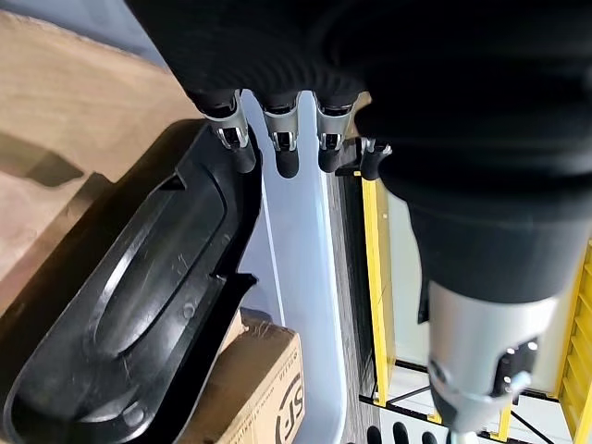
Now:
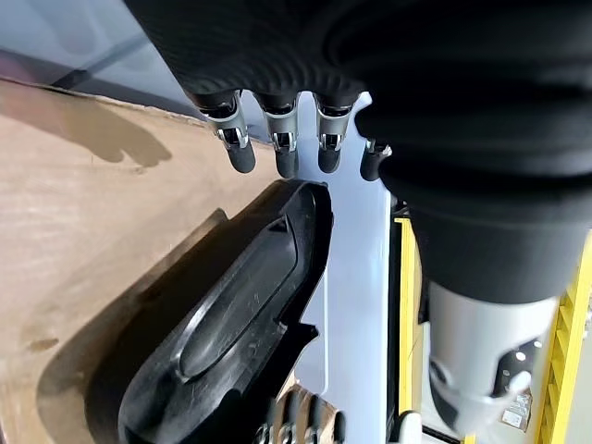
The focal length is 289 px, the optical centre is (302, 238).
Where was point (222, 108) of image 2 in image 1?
on the gripper
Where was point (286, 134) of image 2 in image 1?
on the gripper
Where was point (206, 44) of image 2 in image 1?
on the gripper
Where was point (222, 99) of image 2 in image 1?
on the gripper
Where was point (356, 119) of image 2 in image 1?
on the gripper
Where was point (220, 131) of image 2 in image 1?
on the gripper
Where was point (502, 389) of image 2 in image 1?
on the gripper
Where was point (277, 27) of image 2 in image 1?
on the gripper
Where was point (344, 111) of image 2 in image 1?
on the gripper
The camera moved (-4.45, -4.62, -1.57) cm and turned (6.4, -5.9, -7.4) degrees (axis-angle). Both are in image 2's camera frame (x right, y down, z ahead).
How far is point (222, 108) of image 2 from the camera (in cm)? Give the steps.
In image 1: it moves with the camera, so can't triangulate
Depth ~ 12.2 cm
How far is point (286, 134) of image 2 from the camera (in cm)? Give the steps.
In image 1: it moves with the camera, so can't triangulate
Depth ~ 16.2 cm
